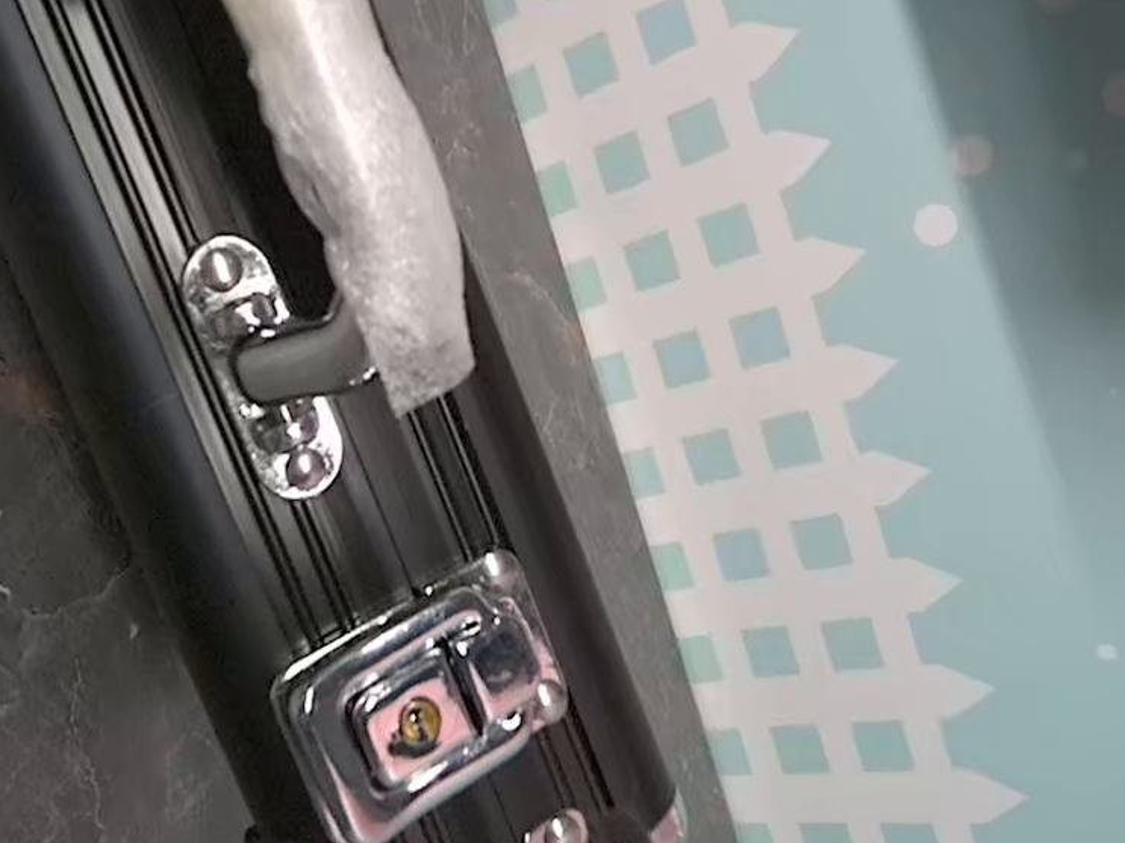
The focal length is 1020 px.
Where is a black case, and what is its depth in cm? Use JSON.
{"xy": [77, 49], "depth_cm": 14.3}
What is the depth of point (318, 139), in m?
0.112
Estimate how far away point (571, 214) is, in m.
0.667
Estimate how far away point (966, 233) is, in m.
0.548
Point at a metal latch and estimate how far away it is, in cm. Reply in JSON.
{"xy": [430, 692], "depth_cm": 14.4}
